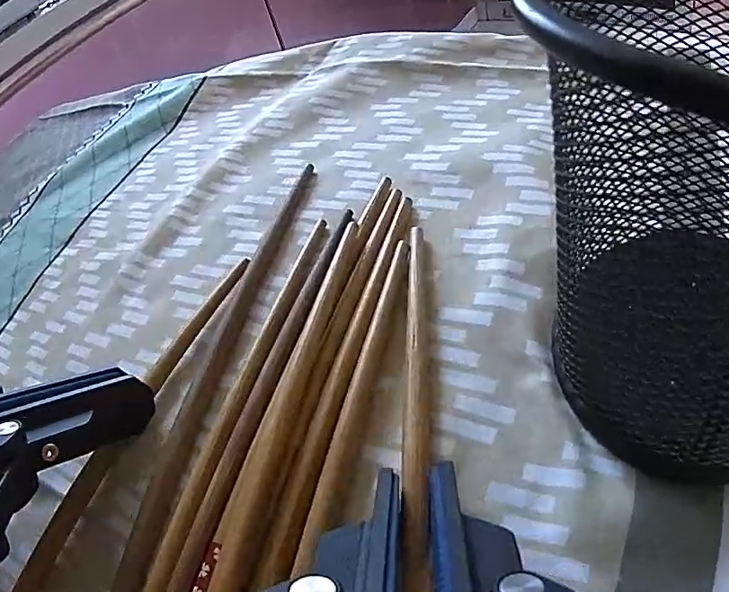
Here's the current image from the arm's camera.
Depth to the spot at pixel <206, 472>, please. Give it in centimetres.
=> 14.2 centimetres
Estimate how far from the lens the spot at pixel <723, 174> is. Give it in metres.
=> 0.062 metres
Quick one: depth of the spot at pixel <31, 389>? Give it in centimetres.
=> 14.5 centimetres
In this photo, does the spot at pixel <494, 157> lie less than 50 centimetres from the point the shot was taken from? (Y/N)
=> Y
